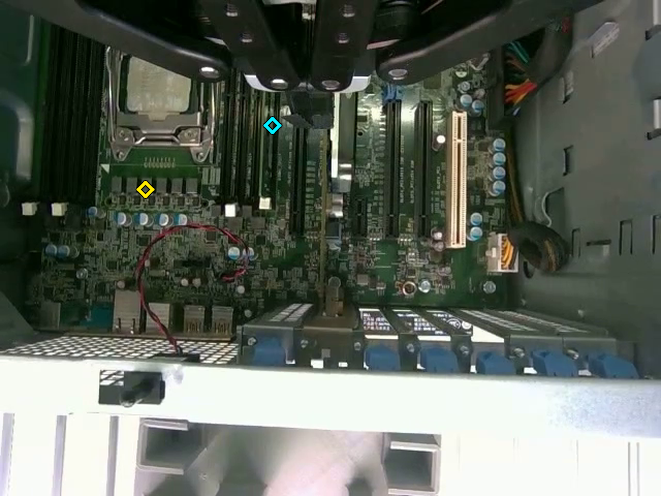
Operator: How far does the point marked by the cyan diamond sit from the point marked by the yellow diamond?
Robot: Around 9.5 centimetres.
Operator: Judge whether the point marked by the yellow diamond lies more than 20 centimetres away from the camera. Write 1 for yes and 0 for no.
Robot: 1
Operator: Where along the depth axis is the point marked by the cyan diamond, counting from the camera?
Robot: The point marked by the cyan diamond sits about 27.2 centimetres away.
